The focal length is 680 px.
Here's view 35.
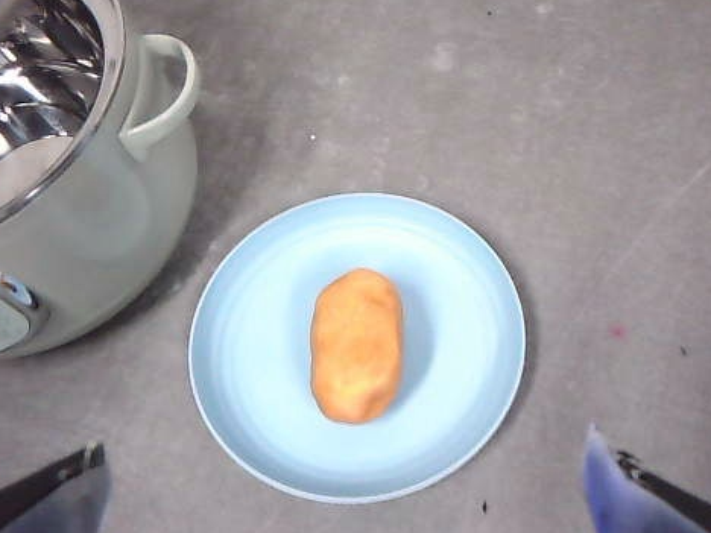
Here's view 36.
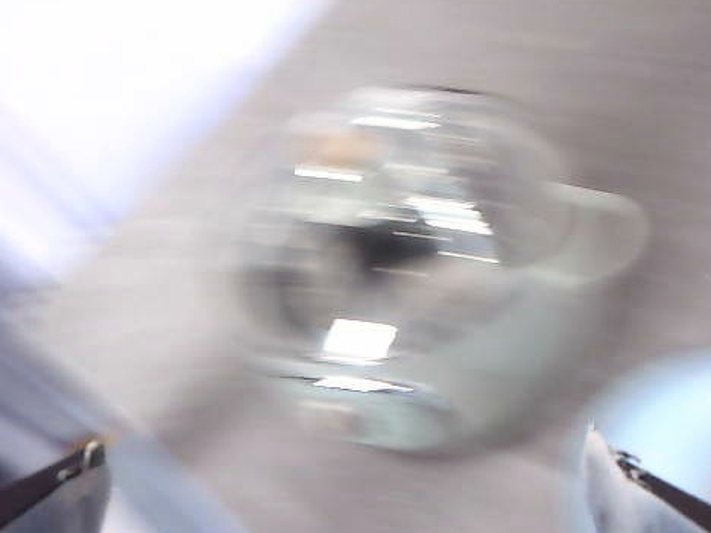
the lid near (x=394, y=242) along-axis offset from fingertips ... 434 mm
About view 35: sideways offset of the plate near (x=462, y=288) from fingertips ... right by 69 mm
